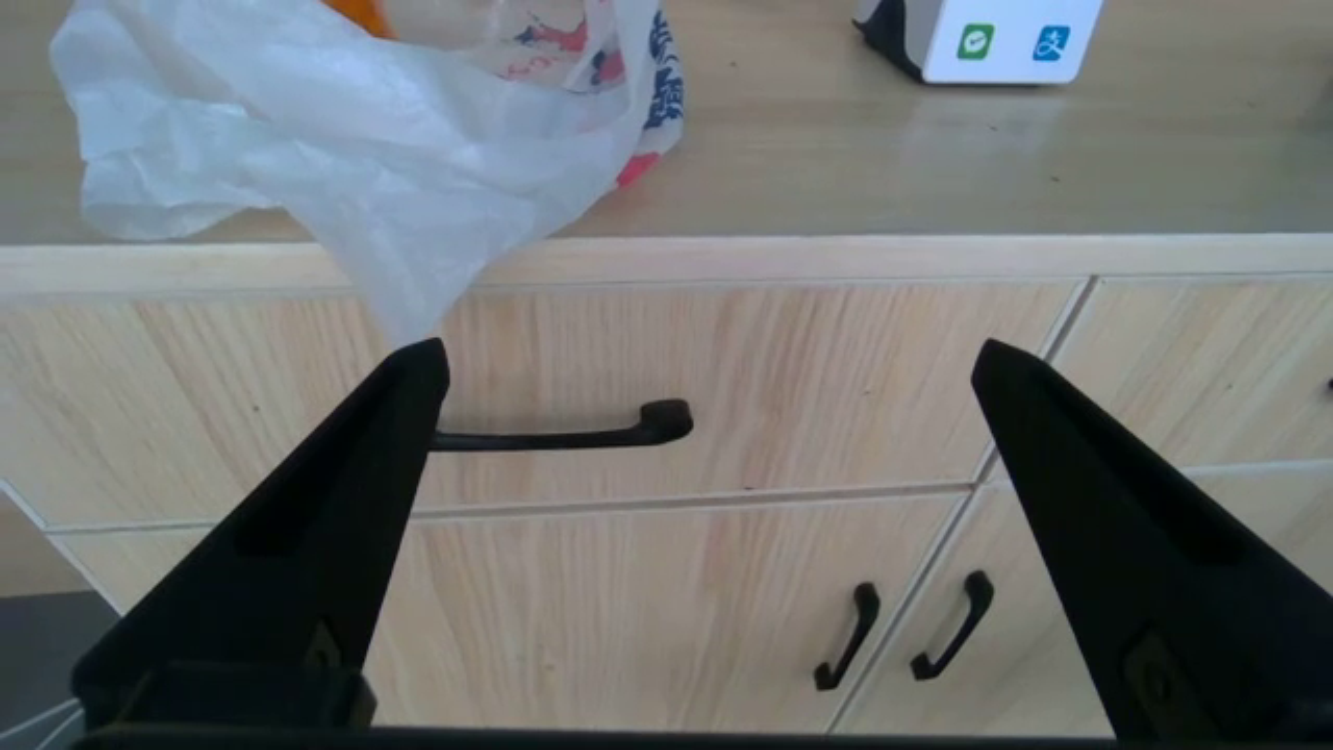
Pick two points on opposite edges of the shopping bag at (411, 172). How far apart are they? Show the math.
Real span ~ 15.3 cm
Endpoints: (84, 172), (638, 172)
Apparent span = 638 - 84 = 554 px
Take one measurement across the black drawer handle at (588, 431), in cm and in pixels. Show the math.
Real span ~ 9.3 cm
Endpoints: (457, 451), (692, 417)
Apparent span = sqrt((692 - 457)**2 + (451 - 417)**2) = 237 px
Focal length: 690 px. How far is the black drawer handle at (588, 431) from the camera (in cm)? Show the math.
Distance = focal length * real span / apparent span = 690 * 9.3 / 237 = 27.1 cm
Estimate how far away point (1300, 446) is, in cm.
36.0
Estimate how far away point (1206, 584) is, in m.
0.074
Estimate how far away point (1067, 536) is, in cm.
9.7
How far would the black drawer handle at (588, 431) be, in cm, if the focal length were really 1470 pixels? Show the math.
Distance = focal length * real span / apparent span = 1470 * 9.3 / 237 = 57.7 cm
